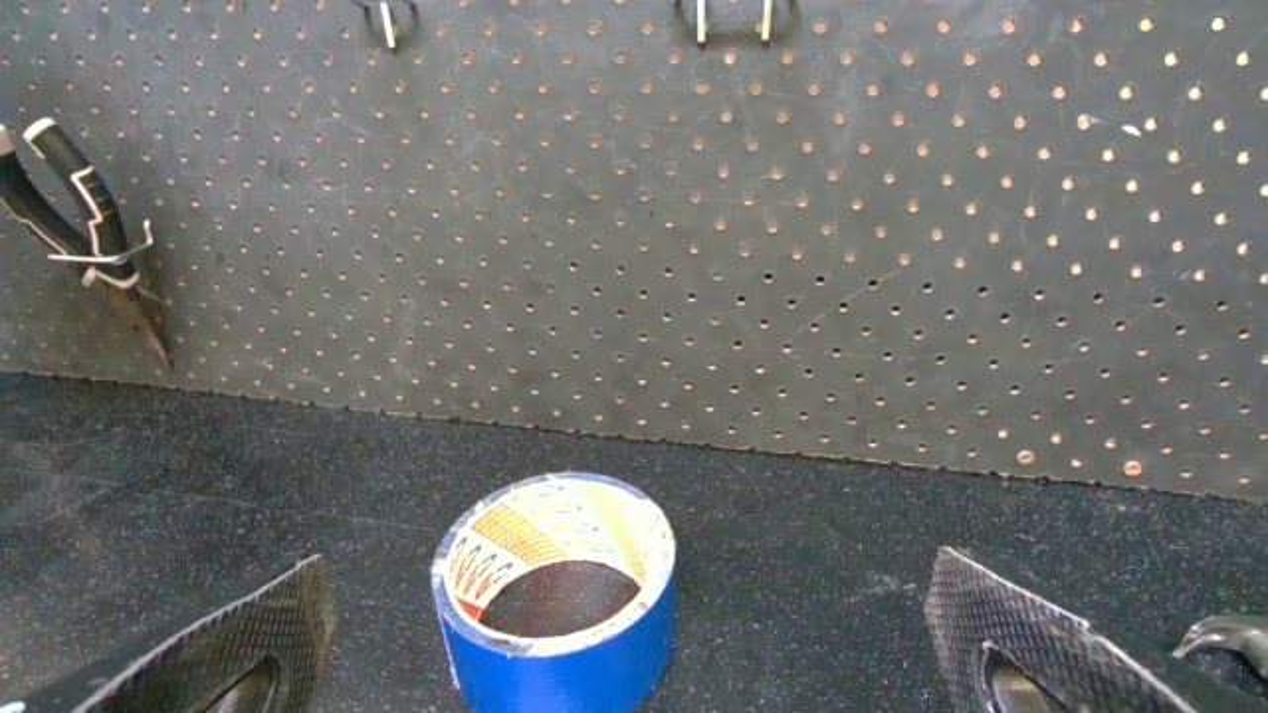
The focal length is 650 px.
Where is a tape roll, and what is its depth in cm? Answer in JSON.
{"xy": [551, 567], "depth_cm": 29.3}
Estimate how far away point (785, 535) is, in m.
0.316
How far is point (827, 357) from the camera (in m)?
0.352
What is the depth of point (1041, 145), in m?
0.286
